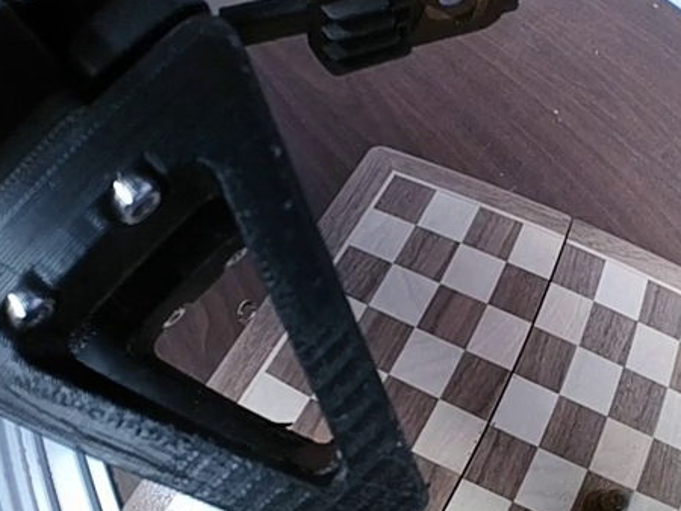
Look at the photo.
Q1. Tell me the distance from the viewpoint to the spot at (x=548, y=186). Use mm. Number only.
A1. 347

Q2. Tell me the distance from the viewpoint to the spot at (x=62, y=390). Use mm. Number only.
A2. 60

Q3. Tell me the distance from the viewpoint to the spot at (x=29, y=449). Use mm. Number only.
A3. 279

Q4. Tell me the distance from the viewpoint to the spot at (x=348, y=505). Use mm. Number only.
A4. 69

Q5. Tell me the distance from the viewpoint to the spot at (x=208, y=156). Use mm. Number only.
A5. 62

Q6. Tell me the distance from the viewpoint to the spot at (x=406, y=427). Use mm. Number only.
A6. 247

